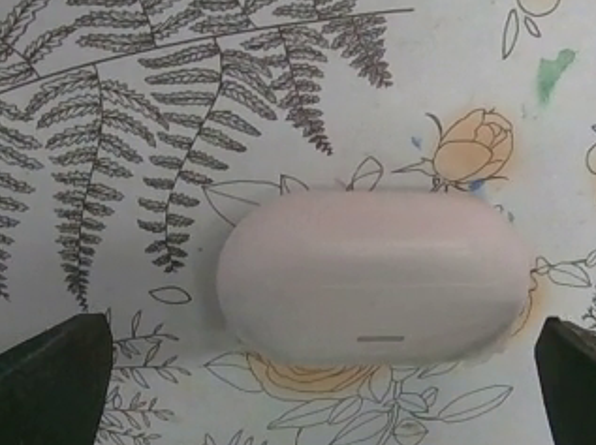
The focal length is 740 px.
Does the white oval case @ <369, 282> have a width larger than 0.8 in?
Yes.
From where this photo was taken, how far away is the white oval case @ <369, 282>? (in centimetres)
Approx. 15.1 cm.
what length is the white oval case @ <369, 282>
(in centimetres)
Approx. 6.7 cm.
